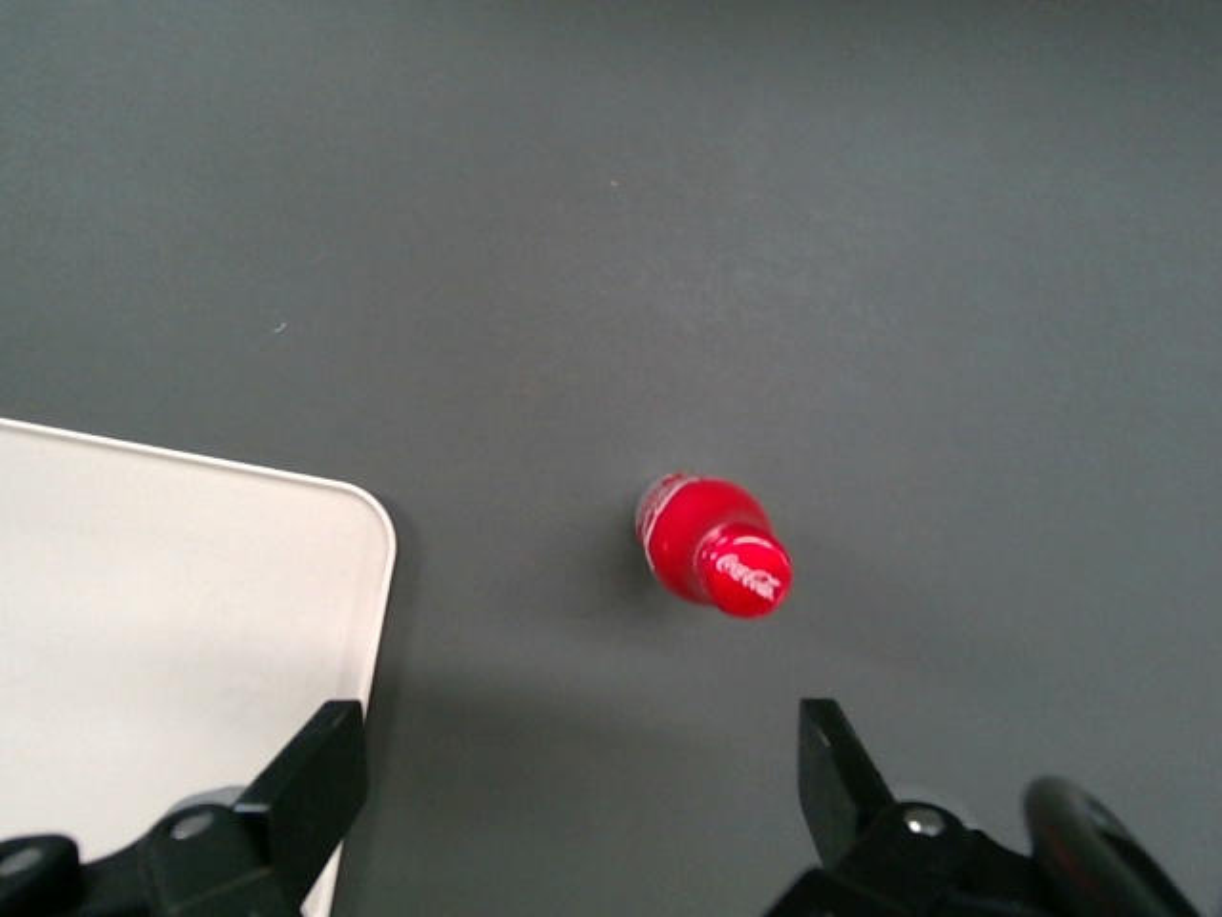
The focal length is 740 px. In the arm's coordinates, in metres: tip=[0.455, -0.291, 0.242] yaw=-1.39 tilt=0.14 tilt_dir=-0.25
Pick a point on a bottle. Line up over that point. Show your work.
Bottle: at (715, 553)
Where the gripper would land: (578, 559)
Error right in the picture ~ 0.042 m
Error up in the picture ~ 0.025 m
Picture right, in the arm's axes = (cos(yaw), sin(yaw)) = (cos(-1.39), sin(-1.39)) = (0.180, -0.984)
Picture up, in the arm's axes = (-sin(yaw), cos(yaw)) = (0.984, 0.180)
Move = error right * picture right + error up * picture up = 0.042 * (0.180, -0.984) + 0.025 * (0.984, 0.180) = (0.032, -0.037) m
Target = tip + move = (0.455, -0.291) + (0.032, -0.037) = (0.487, -0.328) m
Length of the move = sqrt(0.032**2 + (-0.037)**2) = 0.049 m
Lined up to begin with (within 0.02 m)? 0.049 >= 0.02, so no
